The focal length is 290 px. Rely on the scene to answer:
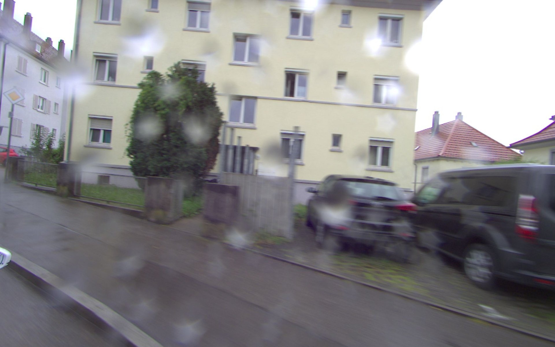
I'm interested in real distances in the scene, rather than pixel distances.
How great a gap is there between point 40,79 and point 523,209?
126ft

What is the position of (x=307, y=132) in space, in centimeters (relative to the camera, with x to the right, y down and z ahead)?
(135, -217, 1310)

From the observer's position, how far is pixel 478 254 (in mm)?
4276

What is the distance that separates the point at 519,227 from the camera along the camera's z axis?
143 inches

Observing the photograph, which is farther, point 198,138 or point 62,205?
point 198,138

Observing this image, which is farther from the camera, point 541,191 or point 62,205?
point 62,205

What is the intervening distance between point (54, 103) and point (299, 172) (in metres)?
30.5

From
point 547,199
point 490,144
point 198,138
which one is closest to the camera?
point 547,199

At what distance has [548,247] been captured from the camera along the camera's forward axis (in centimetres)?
350

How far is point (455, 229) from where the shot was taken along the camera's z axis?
4.90 meters

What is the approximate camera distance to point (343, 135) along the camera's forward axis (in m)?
13.1

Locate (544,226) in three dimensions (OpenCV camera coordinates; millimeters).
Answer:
(3275, 534, 3518)

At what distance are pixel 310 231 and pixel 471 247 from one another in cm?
353

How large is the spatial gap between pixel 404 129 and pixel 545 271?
10.4 meters

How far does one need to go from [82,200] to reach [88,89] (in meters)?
8.11

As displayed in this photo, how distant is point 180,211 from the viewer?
282 inches

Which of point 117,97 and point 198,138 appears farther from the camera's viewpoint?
point 117,97

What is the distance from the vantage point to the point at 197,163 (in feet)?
29.9

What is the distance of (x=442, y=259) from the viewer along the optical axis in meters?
5.77

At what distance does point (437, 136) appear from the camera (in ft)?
102

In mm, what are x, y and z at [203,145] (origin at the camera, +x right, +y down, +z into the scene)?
(-2461, -1121, 9341)

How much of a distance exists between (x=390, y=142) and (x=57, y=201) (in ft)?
41.1

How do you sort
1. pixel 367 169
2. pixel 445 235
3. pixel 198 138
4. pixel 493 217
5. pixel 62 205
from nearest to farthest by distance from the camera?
pixel 493 217 → pixel 445 235 → pixel 62 205 → pixel 198 138 → pixel 367 169
